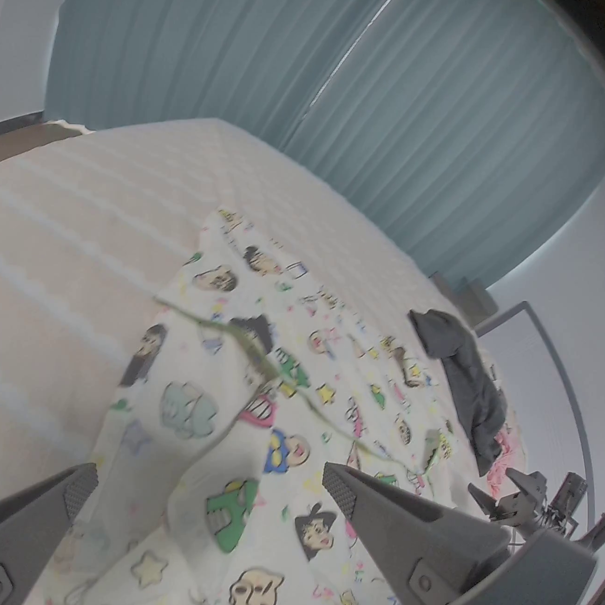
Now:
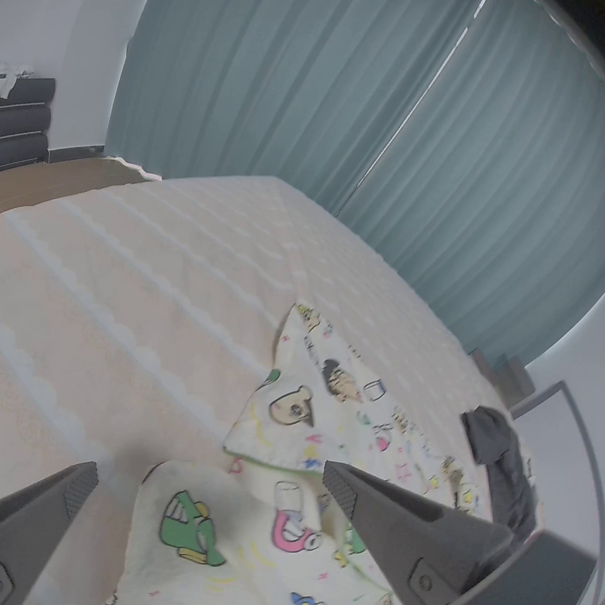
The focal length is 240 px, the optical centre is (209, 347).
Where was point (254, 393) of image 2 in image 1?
[180, 268]
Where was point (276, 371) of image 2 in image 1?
[198, 253]
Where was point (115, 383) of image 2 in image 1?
[67, 262]
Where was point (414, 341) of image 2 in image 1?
[353, 250]
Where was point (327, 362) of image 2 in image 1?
[248, 248]
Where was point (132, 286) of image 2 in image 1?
[77, 205]
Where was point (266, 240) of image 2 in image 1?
[197, 167]
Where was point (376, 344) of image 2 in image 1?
[305, 245]
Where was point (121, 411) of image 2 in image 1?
[73, 277]
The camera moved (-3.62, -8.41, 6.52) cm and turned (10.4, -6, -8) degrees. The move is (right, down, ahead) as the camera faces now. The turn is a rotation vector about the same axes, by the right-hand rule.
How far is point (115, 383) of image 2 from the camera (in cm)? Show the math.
In image 1: (67, 262)
Lens distortion: too large to triangulate
Estimated depth ≈ 16.3 cm
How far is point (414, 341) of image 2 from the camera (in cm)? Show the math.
In image 1: (353, 250)
Lens distortion: too large to triangulate
Estimated depth ≈ 48.0 cm
